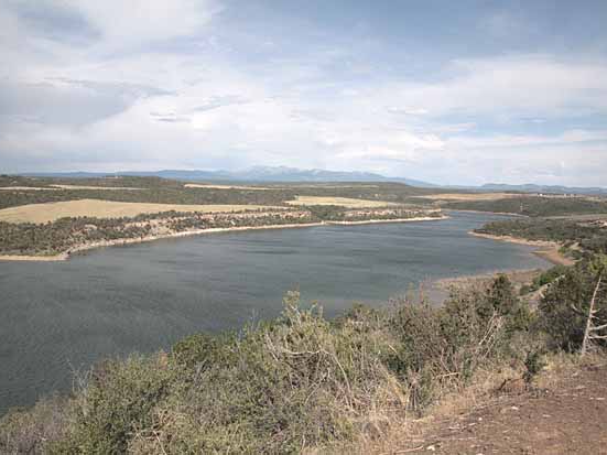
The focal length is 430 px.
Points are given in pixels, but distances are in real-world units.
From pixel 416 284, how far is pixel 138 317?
75.3 feet

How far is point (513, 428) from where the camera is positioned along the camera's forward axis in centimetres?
586

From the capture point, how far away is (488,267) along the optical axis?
155 feet

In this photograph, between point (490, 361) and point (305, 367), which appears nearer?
point (305, 367)

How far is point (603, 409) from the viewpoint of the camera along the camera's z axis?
20.3 ft

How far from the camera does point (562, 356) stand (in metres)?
9.30

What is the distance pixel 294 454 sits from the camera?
645 centimetres

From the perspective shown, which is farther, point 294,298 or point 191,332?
point 191,332

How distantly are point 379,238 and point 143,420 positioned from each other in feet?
229

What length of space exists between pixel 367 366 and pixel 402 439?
179cm

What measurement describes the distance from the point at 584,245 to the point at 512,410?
5965 centimetres

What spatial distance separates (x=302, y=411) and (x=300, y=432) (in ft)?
1.27

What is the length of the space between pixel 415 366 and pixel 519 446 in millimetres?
4094

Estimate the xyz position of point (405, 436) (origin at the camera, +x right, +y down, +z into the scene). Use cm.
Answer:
(150, 306, 626)

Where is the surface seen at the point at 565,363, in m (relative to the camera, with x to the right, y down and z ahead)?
(5.28, 2.73, 8.62)

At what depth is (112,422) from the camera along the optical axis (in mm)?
7626

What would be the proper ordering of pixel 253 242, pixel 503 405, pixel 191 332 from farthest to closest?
pixel 253 242
pixel 191 332
pixel 503 405

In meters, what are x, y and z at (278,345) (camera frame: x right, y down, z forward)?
(-0.47, 2.18, 7.94)

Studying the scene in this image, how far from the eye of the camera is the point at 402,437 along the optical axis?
6.23 m

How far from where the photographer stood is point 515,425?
5925mm

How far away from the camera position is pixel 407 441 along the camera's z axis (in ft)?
20.1

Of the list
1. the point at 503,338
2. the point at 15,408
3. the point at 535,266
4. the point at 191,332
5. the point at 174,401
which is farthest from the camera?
the point at 535,266

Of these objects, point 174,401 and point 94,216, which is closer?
point 174,401
